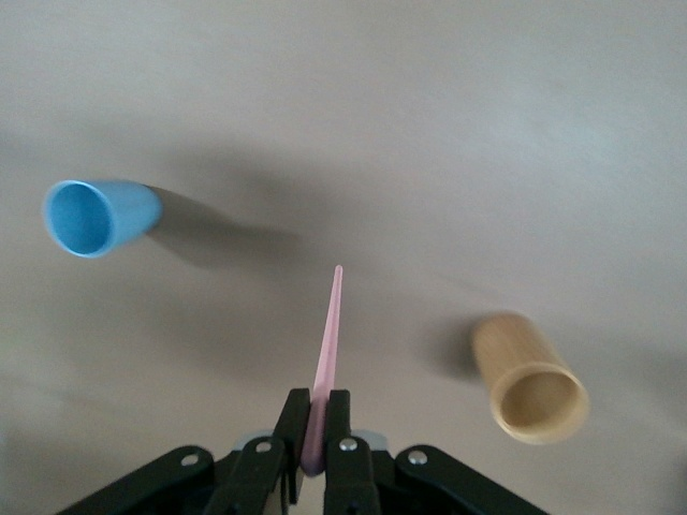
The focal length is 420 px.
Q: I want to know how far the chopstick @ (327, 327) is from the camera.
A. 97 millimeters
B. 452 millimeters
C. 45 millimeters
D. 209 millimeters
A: D.
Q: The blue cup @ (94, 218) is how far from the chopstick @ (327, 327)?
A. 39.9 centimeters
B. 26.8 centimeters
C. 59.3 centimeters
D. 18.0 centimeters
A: A.
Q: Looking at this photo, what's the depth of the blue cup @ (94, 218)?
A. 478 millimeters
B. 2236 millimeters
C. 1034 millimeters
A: A.
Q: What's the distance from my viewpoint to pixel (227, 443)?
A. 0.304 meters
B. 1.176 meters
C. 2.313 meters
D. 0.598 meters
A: D.
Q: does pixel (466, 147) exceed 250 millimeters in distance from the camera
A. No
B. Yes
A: B.
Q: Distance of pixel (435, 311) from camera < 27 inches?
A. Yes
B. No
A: A.
